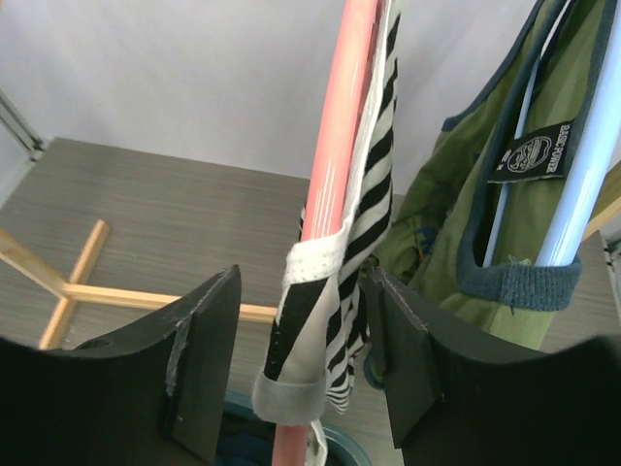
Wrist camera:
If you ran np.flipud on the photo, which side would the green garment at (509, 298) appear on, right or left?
right

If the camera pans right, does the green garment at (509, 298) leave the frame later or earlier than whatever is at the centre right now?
later

